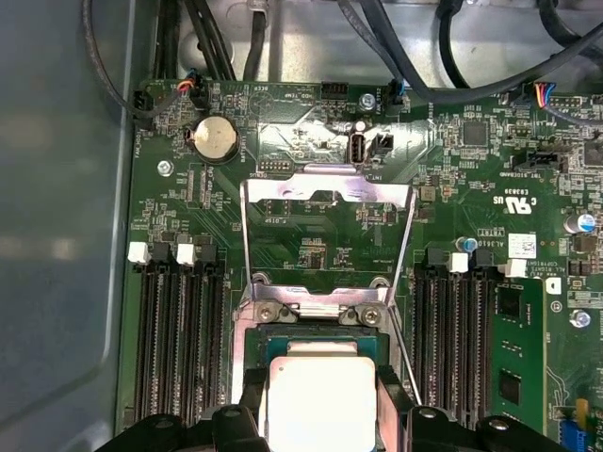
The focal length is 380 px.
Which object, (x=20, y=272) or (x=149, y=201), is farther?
(x=149, y=201)

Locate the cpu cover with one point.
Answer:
[327, 190]

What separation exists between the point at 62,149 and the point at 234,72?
99 mm

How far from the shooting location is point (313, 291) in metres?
0.167

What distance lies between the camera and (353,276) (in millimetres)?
172

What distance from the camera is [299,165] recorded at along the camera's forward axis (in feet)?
0.579

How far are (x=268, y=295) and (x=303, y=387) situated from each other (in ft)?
0.139

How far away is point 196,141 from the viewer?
17.2cm

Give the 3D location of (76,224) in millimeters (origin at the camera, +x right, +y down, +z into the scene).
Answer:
(-84, -2, 140)

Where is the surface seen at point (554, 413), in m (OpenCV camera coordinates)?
(0.116, 0.084, 0.168)

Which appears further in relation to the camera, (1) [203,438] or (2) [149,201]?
(2) [149,201]

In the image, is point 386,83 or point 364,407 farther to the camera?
point 386,83

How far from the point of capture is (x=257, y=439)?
91 millimetres

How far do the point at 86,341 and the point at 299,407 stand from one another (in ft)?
0.291

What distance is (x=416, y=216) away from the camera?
17.4 cm

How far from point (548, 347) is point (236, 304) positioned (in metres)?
0.144

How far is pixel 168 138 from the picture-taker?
0.582 feet

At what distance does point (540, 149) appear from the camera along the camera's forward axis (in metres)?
0.175
